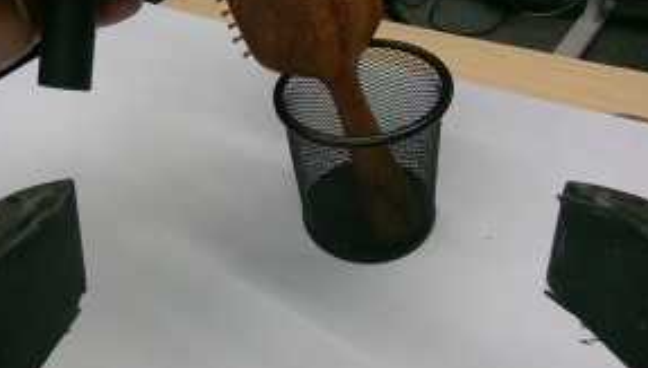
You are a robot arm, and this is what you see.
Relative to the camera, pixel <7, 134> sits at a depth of 16.5 inches.
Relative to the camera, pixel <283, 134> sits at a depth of 15.0 inches.
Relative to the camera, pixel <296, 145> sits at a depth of 9.7 inches.
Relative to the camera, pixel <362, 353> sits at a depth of 10.1 inches.
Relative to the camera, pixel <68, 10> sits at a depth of 7.9 inches.
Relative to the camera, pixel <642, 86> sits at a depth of 16.2 inches.
